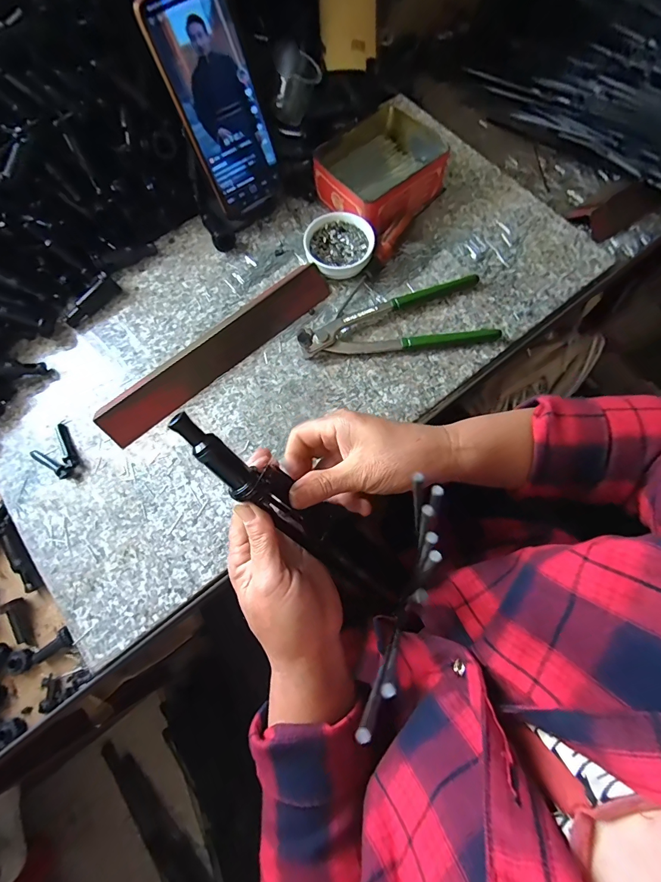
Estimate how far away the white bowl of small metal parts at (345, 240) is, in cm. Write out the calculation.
Endpoints: (303, 244), (376, 244)
True size ≈ 7.8 cm
Size in pixels = 376 - 303 = 73 px
Focal length ≈ 380 px
Distance from the camera = focal length · true size / size in pixels = 380 · 7.8 / 73 = 40.6 cm
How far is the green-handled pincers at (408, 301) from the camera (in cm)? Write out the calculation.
Endpoints: (297, 335), (479, 281)
True size ≈ 19.2 cm
Size in pixels = √((479 - 297)² + (335 - 281)²) = 190 px
Distance from the camera = focal length · true size / size in pixels = 380 · 19.2 / 190 = 38.4 cm
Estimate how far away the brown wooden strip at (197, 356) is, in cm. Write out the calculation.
Endpoints: (106, 434), (321, 277)
True size ≈ 26.4 cm
Size in pixels = √((321 - 106)² + (434 - 277)²) = 266 px
Distance from the camera = focal length · true size / size in pixels = 380 · 26.4 / 266 = 37.7 cm
